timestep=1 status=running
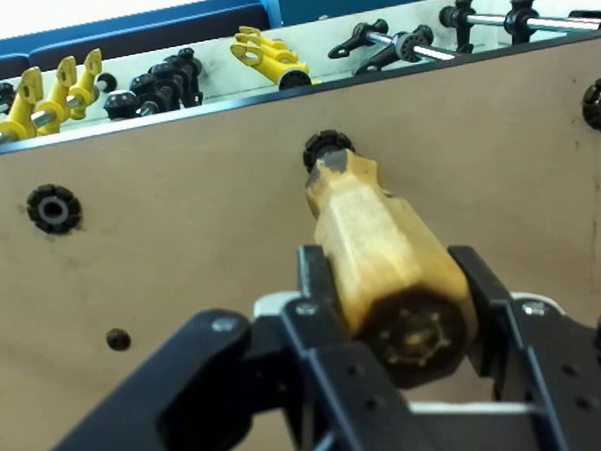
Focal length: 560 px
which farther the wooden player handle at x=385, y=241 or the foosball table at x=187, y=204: the foosball table
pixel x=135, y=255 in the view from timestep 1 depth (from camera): 12 inches
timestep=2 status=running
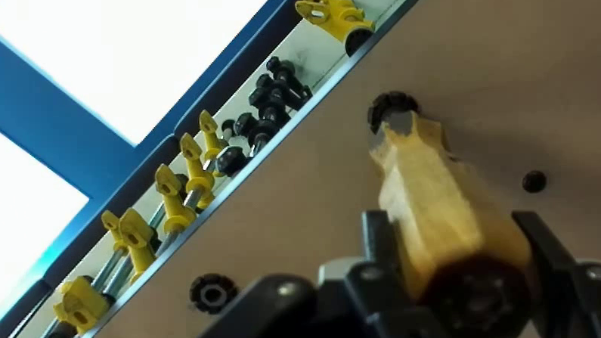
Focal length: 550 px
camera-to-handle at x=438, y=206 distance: 6 inches
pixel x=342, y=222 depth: 12 inches
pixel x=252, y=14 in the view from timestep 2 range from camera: 120 inches
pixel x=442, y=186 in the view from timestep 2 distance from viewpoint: 6 inches
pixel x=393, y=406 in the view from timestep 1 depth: 3 inches
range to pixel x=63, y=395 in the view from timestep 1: 13 inches
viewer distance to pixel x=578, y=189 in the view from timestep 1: 12 inches
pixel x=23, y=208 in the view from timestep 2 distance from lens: 134 inches
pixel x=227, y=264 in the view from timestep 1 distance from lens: 12 inches
